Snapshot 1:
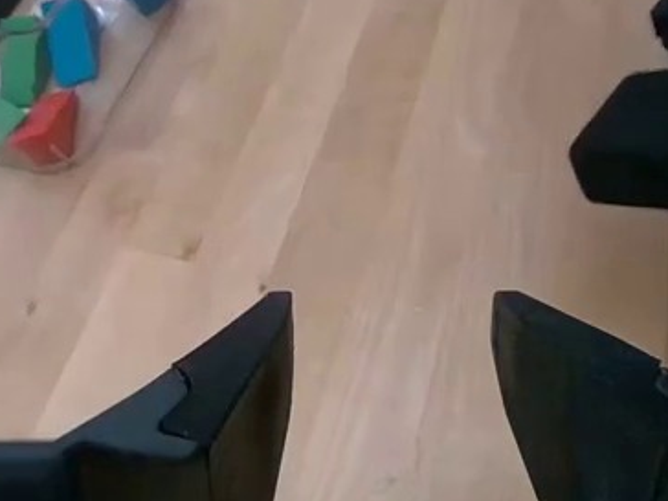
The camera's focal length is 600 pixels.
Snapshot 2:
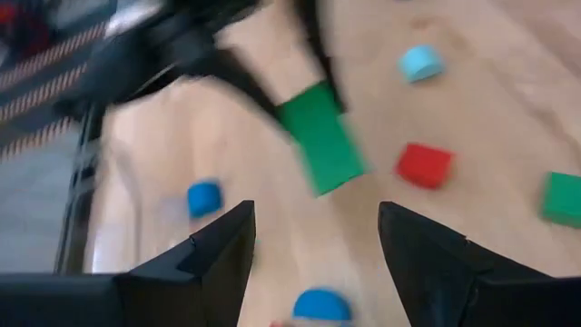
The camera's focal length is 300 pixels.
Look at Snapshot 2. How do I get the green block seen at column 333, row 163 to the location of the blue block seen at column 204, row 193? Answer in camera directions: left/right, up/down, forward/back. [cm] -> left 11.3 / down 3.0 / forward 14.7
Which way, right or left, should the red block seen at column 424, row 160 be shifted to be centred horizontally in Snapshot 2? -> left
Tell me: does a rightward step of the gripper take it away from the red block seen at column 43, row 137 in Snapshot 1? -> yes
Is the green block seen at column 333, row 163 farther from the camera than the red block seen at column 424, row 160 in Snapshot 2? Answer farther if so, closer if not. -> closer
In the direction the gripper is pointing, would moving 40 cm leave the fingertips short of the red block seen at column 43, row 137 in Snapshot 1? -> no
